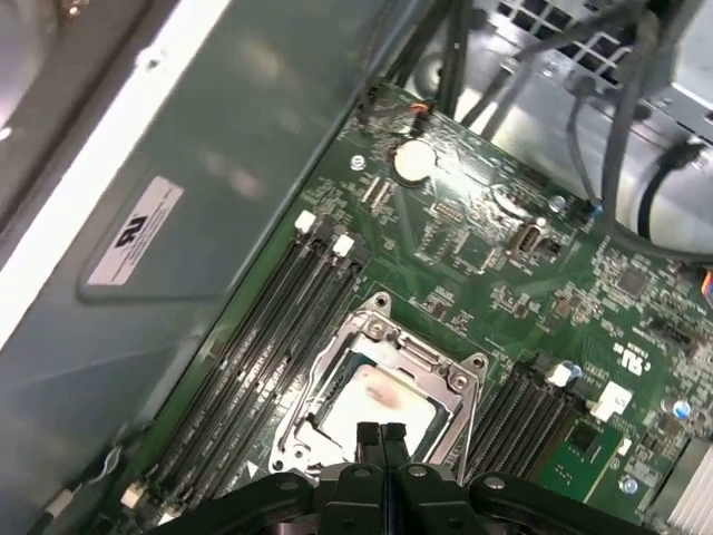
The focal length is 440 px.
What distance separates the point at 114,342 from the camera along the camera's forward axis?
0.435 ft

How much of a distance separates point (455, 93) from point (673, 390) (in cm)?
18.5

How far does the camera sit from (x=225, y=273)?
0.637 feet

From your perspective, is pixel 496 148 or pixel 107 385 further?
pixel 496 148

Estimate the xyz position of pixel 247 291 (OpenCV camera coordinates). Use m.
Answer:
(-0.052, 0.009, 0.218)

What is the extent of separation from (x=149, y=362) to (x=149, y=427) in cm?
5.9

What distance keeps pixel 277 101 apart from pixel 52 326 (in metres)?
0.090

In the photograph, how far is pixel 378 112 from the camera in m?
0.221

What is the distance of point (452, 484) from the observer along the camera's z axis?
105 millimetres

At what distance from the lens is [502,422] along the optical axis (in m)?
0.213

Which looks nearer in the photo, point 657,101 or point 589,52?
point 657,101

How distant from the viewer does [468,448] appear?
0.692 feet

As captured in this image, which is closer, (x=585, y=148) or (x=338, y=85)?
(x=338, y=85)

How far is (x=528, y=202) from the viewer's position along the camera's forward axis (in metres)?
0.219

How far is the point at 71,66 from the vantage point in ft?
0.228

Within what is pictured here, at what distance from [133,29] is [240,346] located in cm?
16.4

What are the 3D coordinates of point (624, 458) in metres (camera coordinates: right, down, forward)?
(0.132, 0.091, 0.213)

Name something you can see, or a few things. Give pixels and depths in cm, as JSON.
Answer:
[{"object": "chip", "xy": [373, 397], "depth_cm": 20.7}, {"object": "lowered cover", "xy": [449, 369], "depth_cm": 21.0}]
